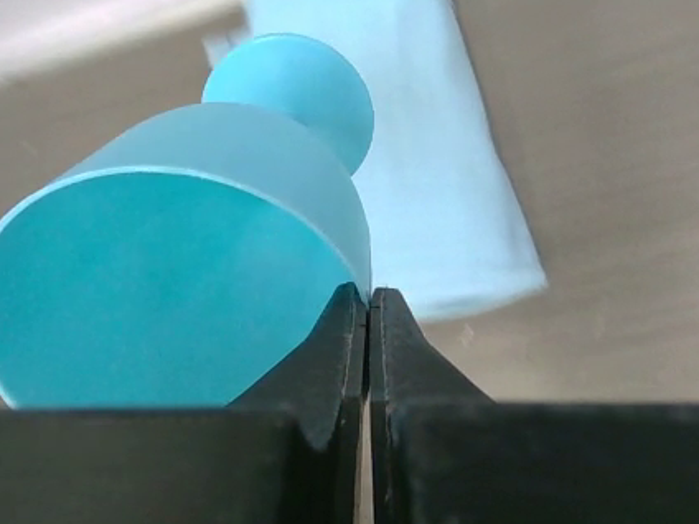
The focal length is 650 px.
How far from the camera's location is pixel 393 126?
438 mm

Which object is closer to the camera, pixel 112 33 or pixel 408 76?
pixel 408 76

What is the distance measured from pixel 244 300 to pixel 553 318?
320 millimetres

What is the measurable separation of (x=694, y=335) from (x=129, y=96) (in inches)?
19.18

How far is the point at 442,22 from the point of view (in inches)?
17.18

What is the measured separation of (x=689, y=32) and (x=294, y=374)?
0.47 meters

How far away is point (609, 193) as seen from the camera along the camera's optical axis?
448mm

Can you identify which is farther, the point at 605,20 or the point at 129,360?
the point at 605,20

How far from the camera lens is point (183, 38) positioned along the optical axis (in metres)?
0.56

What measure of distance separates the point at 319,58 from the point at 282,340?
0.288 ft

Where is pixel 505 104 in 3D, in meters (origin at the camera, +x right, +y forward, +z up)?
(0.116, 0.473, 0.118)

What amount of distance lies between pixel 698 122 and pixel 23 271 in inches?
17.40

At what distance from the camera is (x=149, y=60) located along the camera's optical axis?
0.56 m

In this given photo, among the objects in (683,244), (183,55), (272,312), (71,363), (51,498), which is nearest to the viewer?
(51,498)

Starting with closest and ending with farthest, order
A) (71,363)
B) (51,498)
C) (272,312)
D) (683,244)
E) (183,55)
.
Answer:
(51,498) → (71,363) → (272,312) → (683,244) → (183,55)

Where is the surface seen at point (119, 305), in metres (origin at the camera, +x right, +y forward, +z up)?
(-0.058, 0.166, -0.011)

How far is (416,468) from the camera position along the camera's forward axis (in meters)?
0.03

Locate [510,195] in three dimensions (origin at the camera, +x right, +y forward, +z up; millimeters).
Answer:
(110, 439, 46)

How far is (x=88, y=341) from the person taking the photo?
15.8 centimetres

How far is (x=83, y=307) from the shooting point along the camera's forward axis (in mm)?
158

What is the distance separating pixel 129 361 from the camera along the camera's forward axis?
0.536ft
